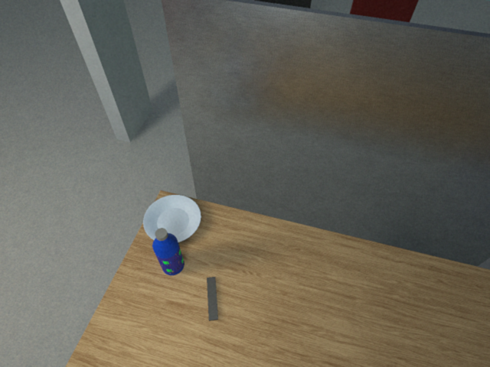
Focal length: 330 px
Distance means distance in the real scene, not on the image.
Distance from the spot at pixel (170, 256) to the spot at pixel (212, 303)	18.0cm
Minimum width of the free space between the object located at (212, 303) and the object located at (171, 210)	13.6cm
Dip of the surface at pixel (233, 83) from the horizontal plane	90°
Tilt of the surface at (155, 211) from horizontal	29°
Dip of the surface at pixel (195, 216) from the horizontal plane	30°
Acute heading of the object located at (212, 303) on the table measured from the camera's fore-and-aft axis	8°
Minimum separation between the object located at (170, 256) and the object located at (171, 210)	2.5cm
